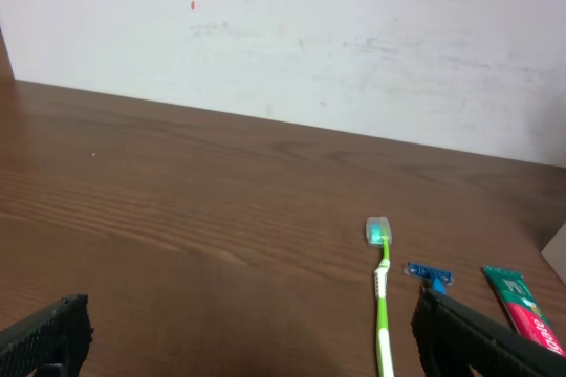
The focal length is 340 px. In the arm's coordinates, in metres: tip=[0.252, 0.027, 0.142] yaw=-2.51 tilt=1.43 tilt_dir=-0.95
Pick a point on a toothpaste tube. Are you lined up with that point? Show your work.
Toothpaste tube: pixel (522, 308)
Spot straight below the gripper: below the image
Gap right in the image ~ 0.253 m
Gap up in the image ~ 0.121 m
Image right, in the arm's axes = (cos(yaw), sin(yaw)) = (cos(-2.51), sin(-2.51)) = (-0.807, -0.590)
Image up, in the arm's axes = (-sin(yaw), cos(yaw)) = (0.590, -0.807)
Move = gap right * image right + gap up * image up = 0.253 * (-0.807, -0.590) + 0.121 * (0.590, -0.807) = (-0.133, -0.247) m
Goal = tip + move = (0.252, 0.027) + (-0.133, -0.247) = (0.119, -0.220) m
Distance to move = sqrt((-0.133)**2 + (-0.247)**2) = 0.281 m
Lined up (within 0.02 m)? 0.281 >= 0.02, so no
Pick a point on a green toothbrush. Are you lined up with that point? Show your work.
Green toothbrush: pixel (384, 304)
Spot straight below the gripper: below the image
Gap right in the image ~ 0.136 m
Gap up in the image ~ 0.123 m
Image right, in the arm's axes = (cos(yaw), sin(yaw)) = (cos(-2.51), sin(-2.51)) = (-0.807, -0.590)
Image up, in the arm's axes = (-sin(yaw), cos(yaw)) = (0.590, -0.807)
Move = gap right * image right + gap up * image up = 0.136 * (-0.807, -0.590) + 0.123 * (0.590, -0.807) = (-0.037, -0.180) m
Goal = tip + move = (0.252, 0.027) + (-0.037, -0.180) = (0.215, -0.153) m
Distance to move = sqrt((-0.037)**2 + (-0.180)**2) = 0.184 m
Lined up (within 0.02 m)? 0.184 >= 0.02, so no
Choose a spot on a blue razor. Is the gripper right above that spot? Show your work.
Blue razor: pixel (429, 274)
Spot straight below the gripper: below the image
Gap right in the image ~ 0.194 m
Gap up in the image ~ 0.162 m
Image right, in the arm's axes = (cos(yaw), sin(yaw)) = (cos(-2.51), sin(-2.51)) = (-0.807, -0.590)
Image up, in the arm's axes = (-sin(yaw), cos(yaw)) = (0.590, -0.807)
Move = gap right * image right + gap up * image up = 0.194 * (-0.807, -0.590) + 0.162 * (0.590, -0.807) = (-0.061, -0.245) m
Goal = tip + move = (0.252, 0.027) + (-0.061, -0.245) = (0.191, -0.218) m
Distance to move = sqrt((-0.061)**2 + (-0.245)**2) = 0.252 m
Lined up (within 0.02 m)? 0.252 >= 0.02, so no
